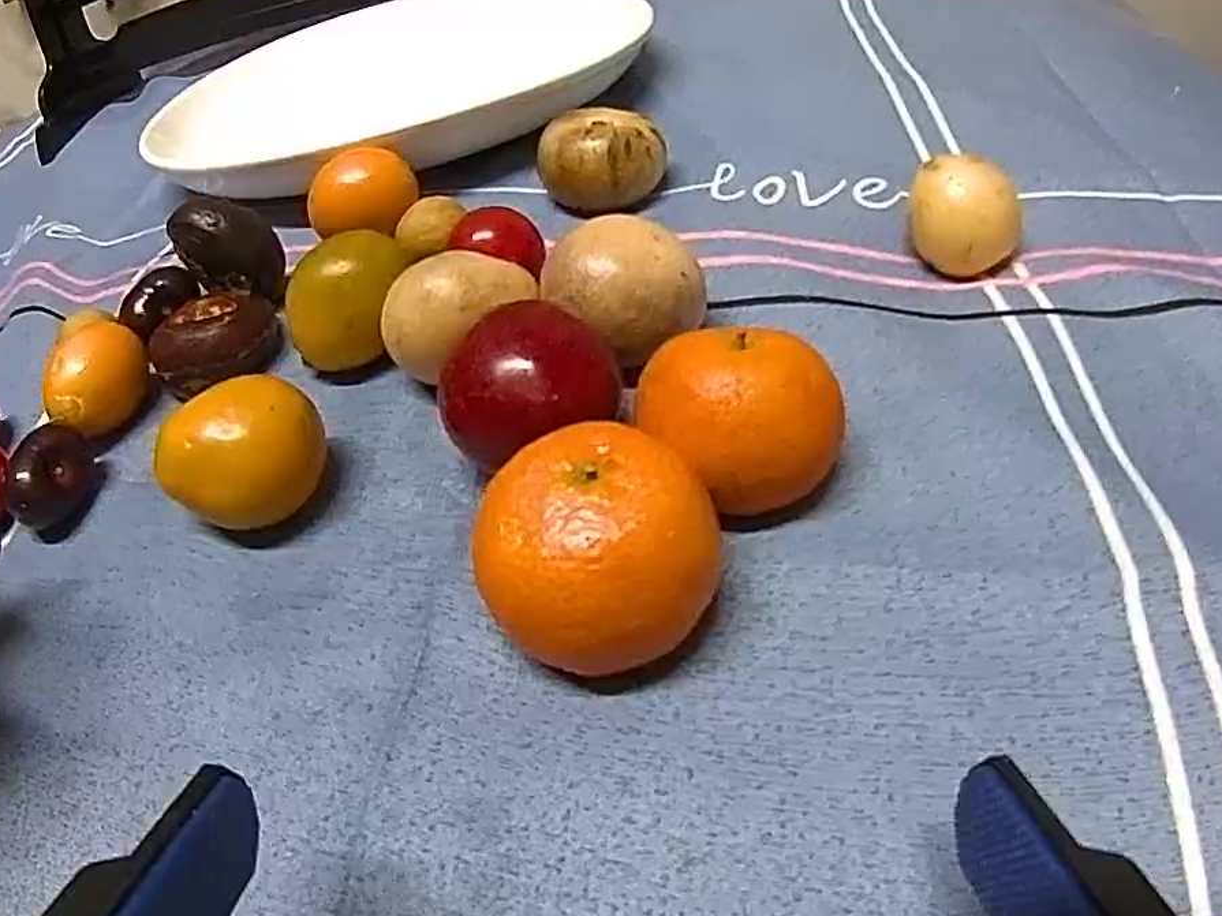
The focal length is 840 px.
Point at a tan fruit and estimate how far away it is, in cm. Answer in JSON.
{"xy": [458, 288], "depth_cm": 19.6}
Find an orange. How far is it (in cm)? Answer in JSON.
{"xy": [594, 541], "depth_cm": 13.7}
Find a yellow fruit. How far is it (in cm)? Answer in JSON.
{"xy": [238, 455], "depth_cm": 17.5}
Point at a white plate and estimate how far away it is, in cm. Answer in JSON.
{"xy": [443, 73], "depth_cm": 39.0}
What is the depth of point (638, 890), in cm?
12.8
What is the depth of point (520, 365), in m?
0.17
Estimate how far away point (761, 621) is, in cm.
16.0
